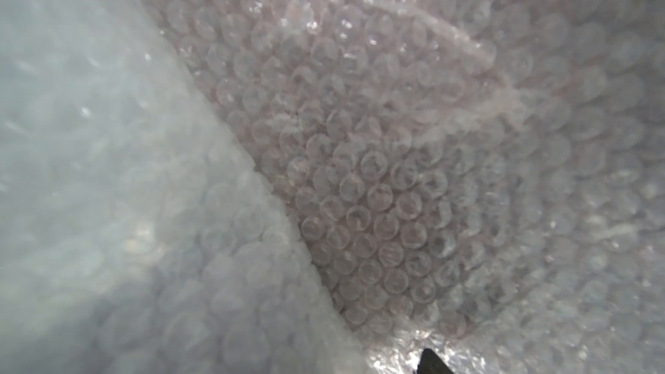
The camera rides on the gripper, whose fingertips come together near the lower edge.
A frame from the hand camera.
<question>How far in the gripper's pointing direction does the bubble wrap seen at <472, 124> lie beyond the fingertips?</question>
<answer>2.6 cm</answer>
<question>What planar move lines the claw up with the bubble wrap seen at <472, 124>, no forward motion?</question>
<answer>right by 4.7 cm, up by 7.2 cm</answer>
